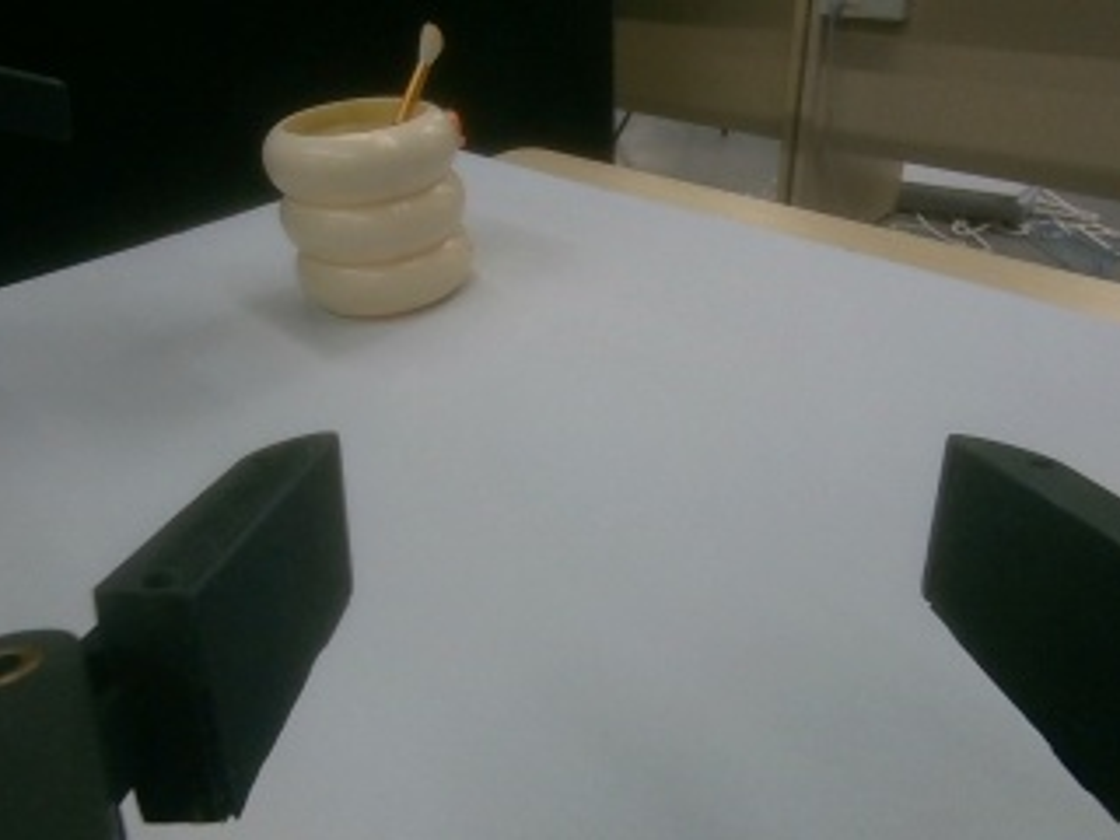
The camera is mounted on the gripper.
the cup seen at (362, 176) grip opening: 96 millimetres
